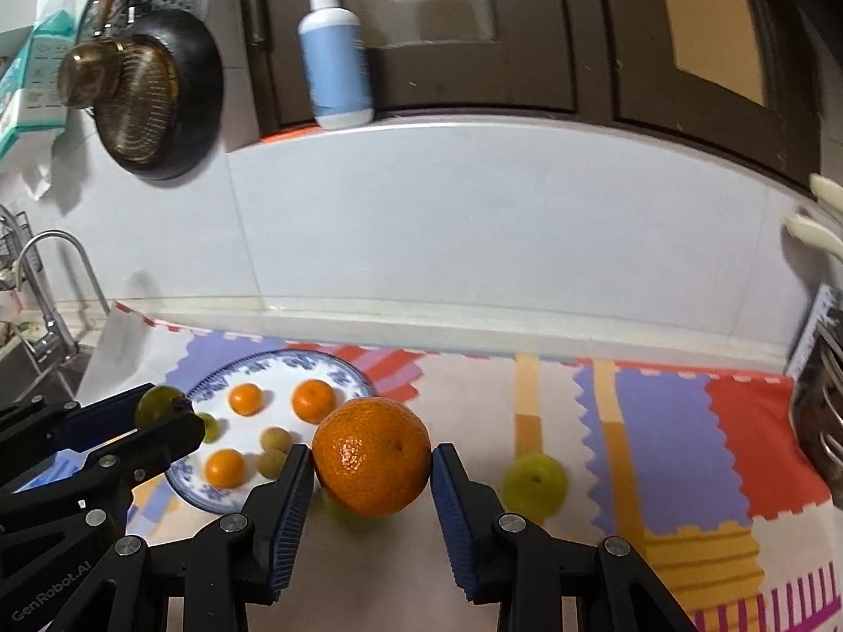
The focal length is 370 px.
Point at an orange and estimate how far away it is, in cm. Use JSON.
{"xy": [371, 446], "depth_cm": 10.9}
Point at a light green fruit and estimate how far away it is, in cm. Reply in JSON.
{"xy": [537, 481], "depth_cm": 21.7}
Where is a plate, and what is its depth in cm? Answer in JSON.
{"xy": [282, 371], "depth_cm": 40.6}
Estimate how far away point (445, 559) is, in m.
0.222
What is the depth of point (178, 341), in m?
0.481
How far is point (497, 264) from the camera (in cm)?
33.6
